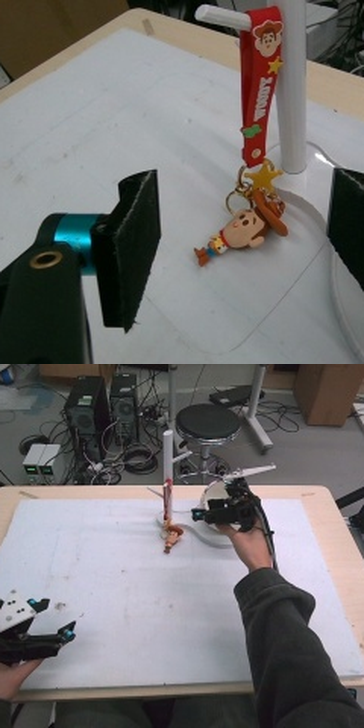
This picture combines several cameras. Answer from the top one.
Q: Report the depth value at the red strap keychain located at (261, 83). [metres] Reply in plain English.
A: In this image, the depth of the red strap keychain located at (261, 83) is roughly 0.180 m.
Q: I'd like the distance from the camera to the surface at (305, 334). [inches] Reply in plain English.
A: The surface at (305, 334) lies at roughly 7.9 in from the camera.
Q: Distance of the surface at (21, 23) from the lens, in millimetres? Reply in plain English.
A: The distance between the lens and the surface at (21, 23) is 1576 mm.
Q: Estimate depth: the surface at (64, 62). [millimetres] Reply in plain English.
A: In camera coordinates, the surface at (64, 62) has a depth of 547 mm.
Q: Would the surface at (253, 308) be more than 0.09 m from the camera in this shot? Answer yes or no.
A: Yes
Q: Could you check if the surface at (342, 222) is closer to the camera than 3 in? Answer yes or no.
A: No
